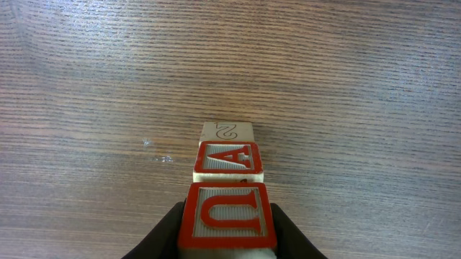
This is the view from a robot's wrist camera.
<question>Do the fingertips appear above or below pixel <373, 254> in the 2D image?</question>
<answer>above</answer>
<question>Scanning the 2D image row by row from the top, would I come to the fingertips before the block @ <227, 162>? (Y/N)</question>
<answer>N</answer>
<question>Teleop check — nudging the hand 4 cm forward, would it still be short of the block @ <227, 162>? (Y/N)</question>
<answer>N</answer>
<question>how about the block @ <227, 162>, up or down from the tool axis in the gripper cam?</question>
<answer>up</answer>
